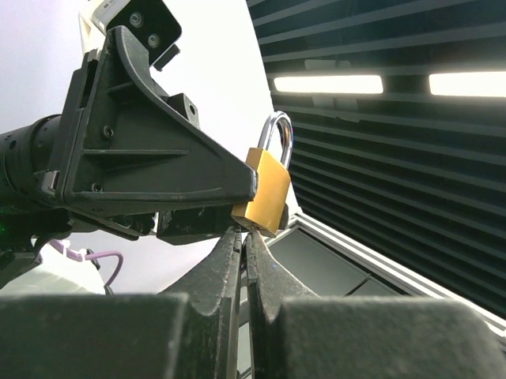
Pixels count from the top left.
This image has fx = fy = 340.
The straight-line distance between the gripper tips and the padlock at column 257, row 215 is 0.012 meters.
